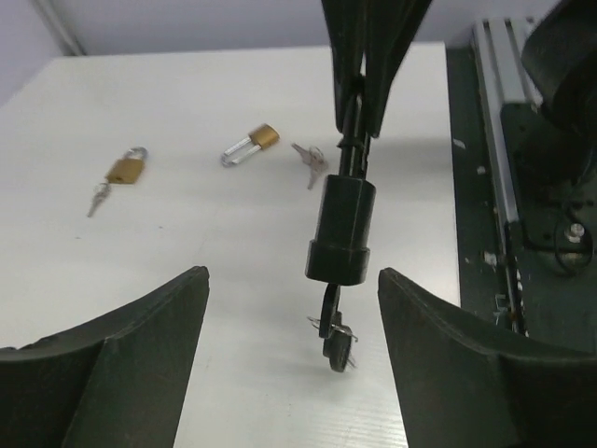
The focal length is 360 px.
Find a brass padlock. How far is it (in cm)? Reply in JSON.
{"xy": [127, 168], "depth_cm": 43.3}
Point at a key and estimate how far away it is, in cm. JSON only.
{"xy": [103, 190], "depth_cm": 42.7}
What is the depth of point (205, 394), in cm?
27.2
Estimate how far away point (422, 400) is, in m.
0.099
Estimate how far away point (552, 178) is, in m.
0.329
